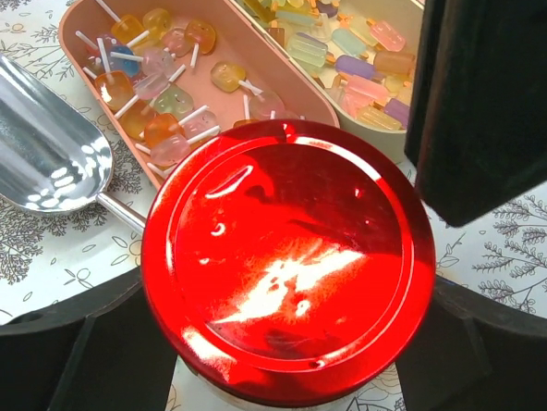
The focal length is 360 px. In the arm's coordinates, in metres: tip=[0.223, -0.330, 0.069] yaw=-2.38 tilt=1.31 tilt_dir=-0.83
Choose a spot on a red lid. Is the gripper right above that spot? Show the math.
Red lid: pixel (288, 264)
Where the gripper would land: (285, 253)
Gap right in the picture ≈ -0.004 m
Gap up in the picture ≈ -0.023 m
Picture right, in the arm's axes = (cos(yaw), sin(yaw)) = (cos(-2.38), sin(-2.38)) = (-0.724, -0.690)
Picture up, in the arm's axes = (-sin(yaw), cos(yaw)) = (0.690, -0.724)
Move = gap right × picture right + gap up × picture up = -0.004 × (-0.724, -0.690) + (-0.023) × (0.690, -0.724) = (-0.013, 0.019) m
New position = tip + move = (0.223, -0.330) + (-0.013, 0.019) = (0.210, -0.311) m
Distance to move = √((-0.013)² + 0.019²) = 0.023 m
Lined up (within 0.02 m)? 0.023 ≥ 0.02, so no
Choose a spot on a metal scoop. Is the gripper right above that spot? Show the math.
Metal scoop: pixel (56, 155)
Where the gripper would land: (285, 253)
Gap right in the picture ≈ -0.128 m
Gap up in the picture ≈ 0.067 m
Picture right, in the arm's axes = (cos(yaw), sin(yaw)) = (cos(-2.38), sin(-2.38)) = (-0.724, -0.690)
Picture up, in the arm's axes = (-sin(yaw), cos(yaw)) = (0.690, -0.724)
Move = gap right × picture right + gap up × picture up = -0.128 × (-0.724, -0.690) + 0.067 × (0.690, -0.724) = (0.139, 0.040) m
New position = tip + move = (0.223, -0.330) + (0.139, 0.040) = (0.362, -0.290) m
Distance to move = √(0.139² + 0.040²) = 0.145 m
Lined up (within 0.02 m)? 0.145 ≥ 0.02, so no
